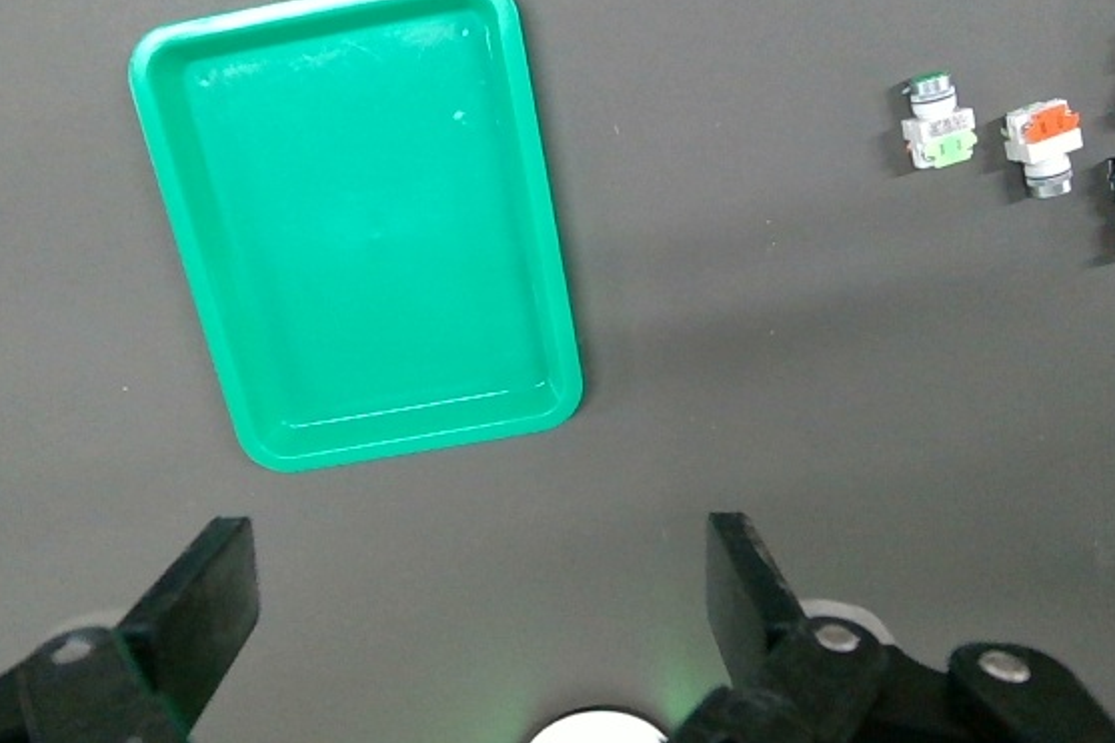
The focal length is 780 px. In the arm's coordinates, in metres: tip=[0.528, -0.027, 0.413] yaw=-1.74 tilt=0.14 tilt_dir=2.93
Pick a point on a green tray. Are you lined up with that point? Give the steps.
Green tray: at (357, 213)
Spot straight below the gripper: (521, 228)
Gap right in the picture ≈ -0.120 m
Gap up in the picture ≈ 0.013 m
Picture right, in the arm's axes = (cos(yaw), sin(yaw)) = (cos(-1.74), sin(-1.74)) = (-0.168, -0.986)
Picture up, in the arm's axes = (-sin(yaw), cos(yaw)) = (0.986, -0.168)
Move = gap right × picture right + gap up × picture up = -0.120 × (-0.168, -0.986) + 0.013 × (0.986, -0.168) = (0.033, 0.116) m
Target = tip + move = (0.528, -0.027) + (0.033, 0.116) = (0.561, 0.089) m
Distance to move = √(0.033² + 0.116²) = 0.121 m
Lined up (within 0.02 m)? 0.121 ≥ 0.02, so no
